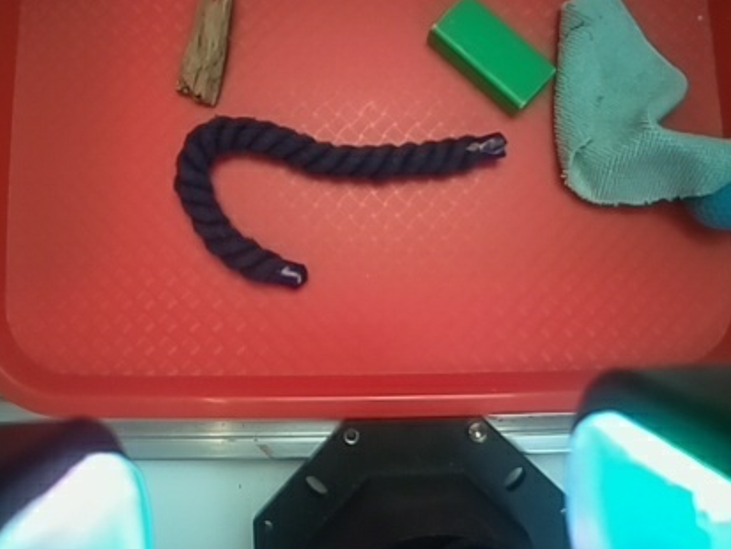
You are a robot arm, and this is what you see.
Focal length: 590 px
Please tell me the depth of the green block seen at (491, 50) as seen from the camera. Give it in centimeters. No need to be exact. 28 centimetres
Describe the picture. A gripper is over a red tray holding a dark rope, a green block, a teal cloth, a piece of wood and a round blue object partly in view.
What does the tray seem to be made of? It seems to be made of plastic.
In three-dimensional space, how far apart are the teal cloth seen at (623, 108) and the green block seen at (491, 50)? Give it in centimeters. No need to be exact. 7 centimetres
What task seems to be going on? Picking items from a tray
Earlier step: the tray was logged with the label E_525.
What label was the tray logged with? E_525
